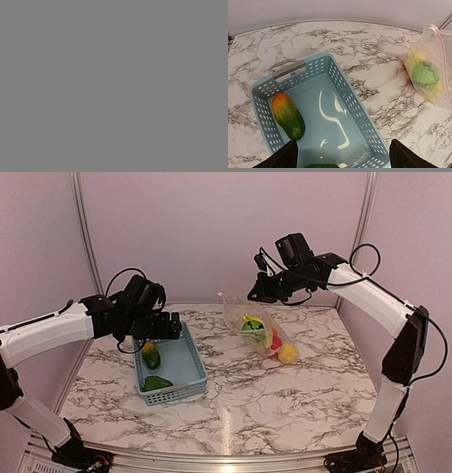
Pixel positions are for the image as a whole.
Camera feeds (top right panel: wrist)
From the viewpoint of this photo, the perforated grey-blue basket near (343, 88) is 0.28 m away.
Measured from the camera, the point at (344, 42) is 0.40 m away.
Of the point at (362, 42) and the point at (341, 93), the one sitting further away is the point at (362, 42).
